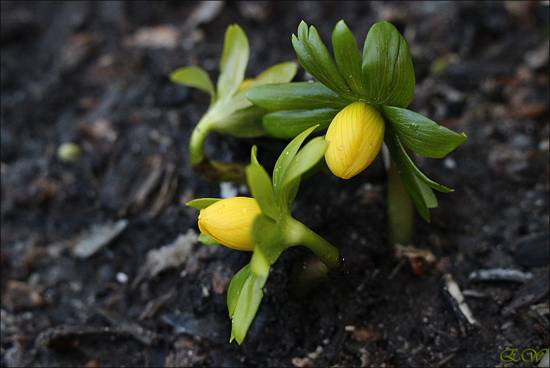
The green leaf seen at x=296, y=96 is how far from the camera?
(a) 5.2 inches
(b) 10.3 inches
(a) 5.2 inches
I want to know how far the point at x=466, y=235 is from the camera.
(a) 21.3 inches
(b) 11.6 inches
(c) 6.3 inches
(d) 3.4 inches
(c) 6.3 inches
How long would a straight line from the yellow flower bud seen at x=353, y=139 to the green stem seen at x=398, y=210 be?
(a) 1.3 inches
(b) 0.3 inches
(c) 0.8 inches
(d) 0.5 inches
(a) 1.3 inches
In this image, is the green stem seen at x=398, y=210 over 10 inches away from the camera?
(a) Yes
(b) No
(b) No
Which is farther away in this picture, the small green sprout seen at x=366, y=88 or the point at x=159, y=176?
(a) the small green sprout seen at x=366, y=88
(b) the point at x=159, y=176
(b) the point at x=159, y=176
